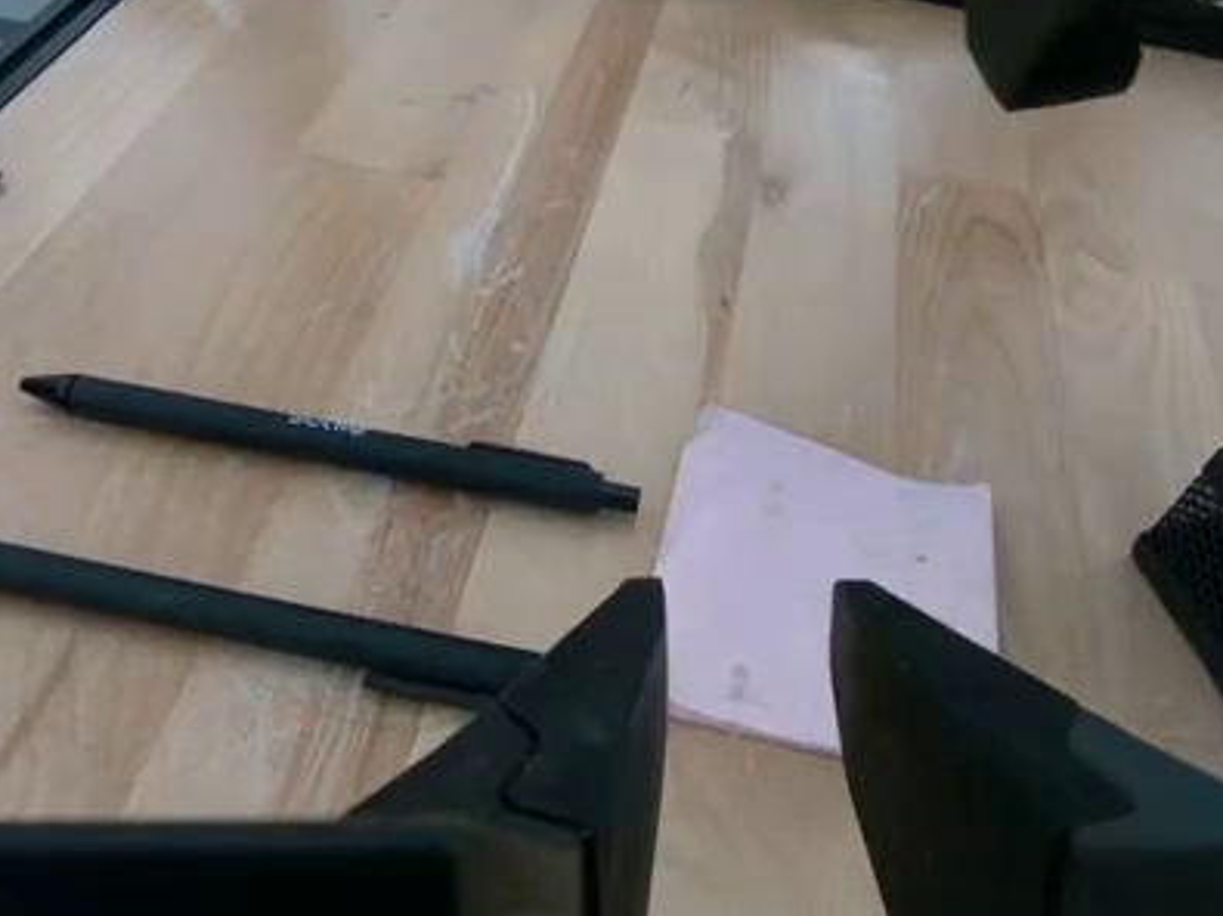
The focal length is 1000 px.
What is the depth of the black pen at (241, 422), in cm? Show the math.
Physical size ≈ 14.4 cm
Endpoints: (27, 381), (638, 498)
Apparent size = √((638 − 27)² + (498 − 381)²) = 622 px
Distance = focal length × physical size / apparent size = 1000 × 14.4 / 622 = 23.2 cm
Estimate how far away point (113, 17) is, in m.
0.34
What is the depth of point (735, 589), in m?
0.22
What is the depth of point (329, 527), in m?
0.22
